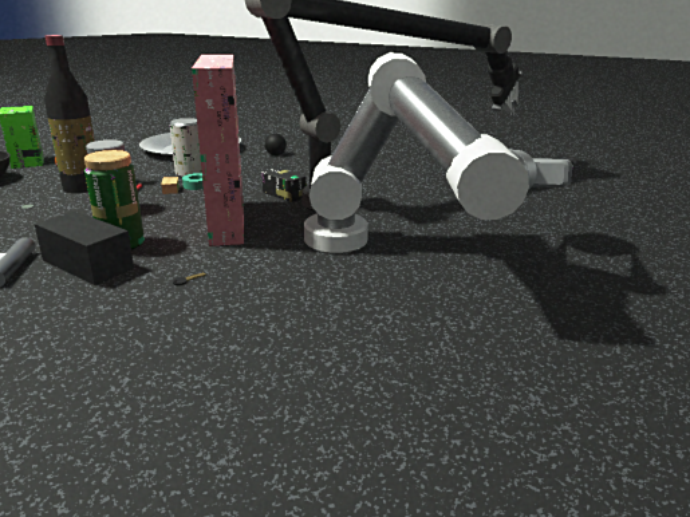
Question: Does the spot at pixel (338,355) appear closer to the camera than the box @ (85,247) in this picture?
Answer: yes

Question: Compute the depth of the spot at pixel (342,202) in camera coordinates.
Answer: Maybe 80.6 cm.

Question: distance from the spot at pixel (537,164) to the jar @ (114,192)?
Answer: I get 60.9 cm.

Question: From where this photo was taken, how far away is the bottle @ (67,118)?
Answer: 101.2 cm from the camera.

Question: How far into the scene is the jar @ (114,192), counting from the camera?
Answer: I'd estimate 78.7 cm.

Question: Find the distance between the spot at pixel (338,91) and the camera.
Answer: It's roughly 235.3 cm from the lens.

